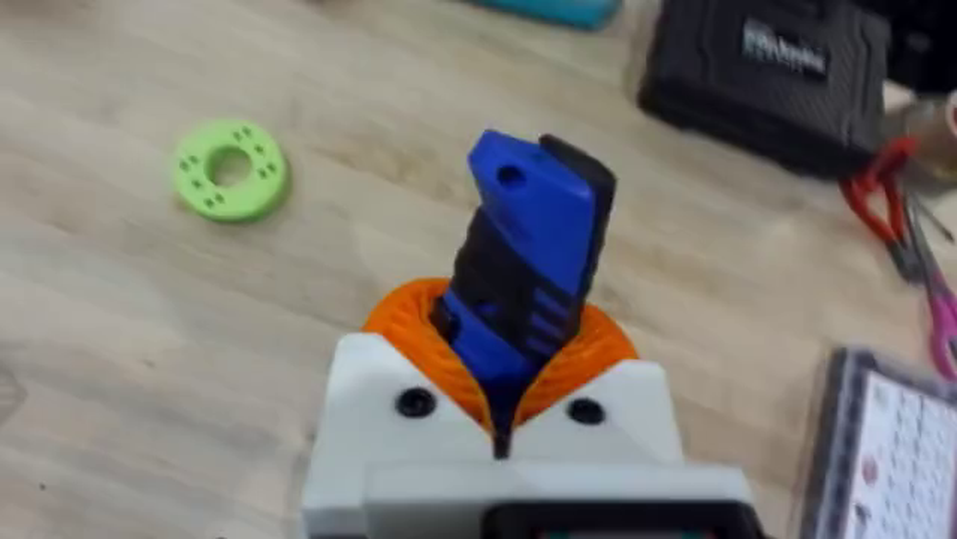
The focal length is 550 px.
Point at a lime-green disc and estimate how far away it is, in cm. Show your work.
Pixel: (241, 201)
Edge pixels: (175, 170), (287, 170)
Size in the image = 287 - 175 = 112 px
Real size ~ 8.9 cm
Distance from the camera = focal length * real size / size in the image = 550 * 8.9 / 112 = 43.7 cm
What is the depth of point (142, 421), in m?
0.419
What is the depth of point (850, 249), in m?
0.561
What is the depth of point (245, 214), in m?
0.451
